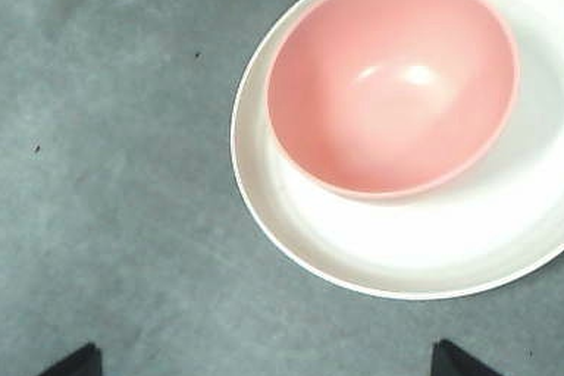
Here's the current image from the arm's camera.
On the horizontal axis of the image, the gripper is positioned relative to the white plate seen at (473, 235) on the left.
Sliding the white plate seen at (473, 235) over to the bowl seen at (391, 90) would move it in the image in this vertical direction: up.
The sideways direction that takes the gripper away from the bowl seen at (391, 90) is left.
